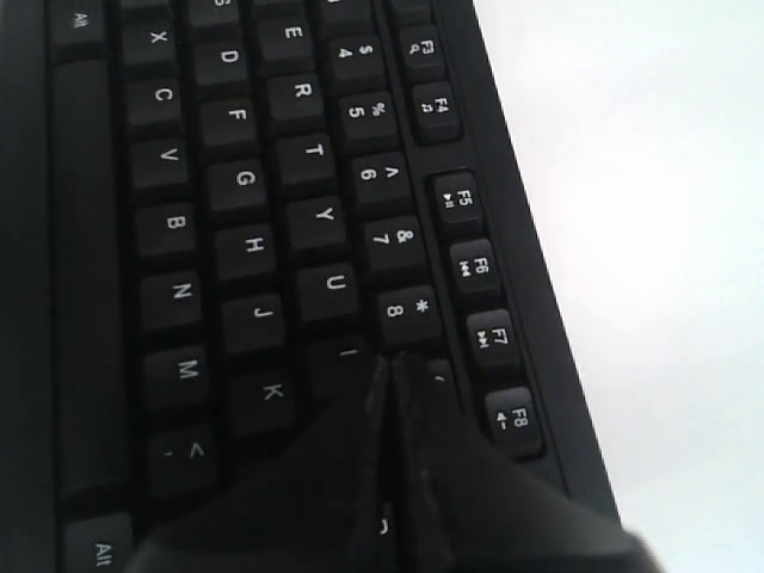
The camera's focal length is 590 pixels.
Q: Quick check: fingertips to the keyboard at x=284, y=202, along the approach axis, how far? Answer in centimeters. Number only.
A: 5.2
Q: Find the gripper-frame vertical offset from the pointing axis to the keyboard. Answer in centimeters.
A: 3.4 up
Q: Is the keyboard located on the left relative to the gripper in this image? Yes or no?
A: yes
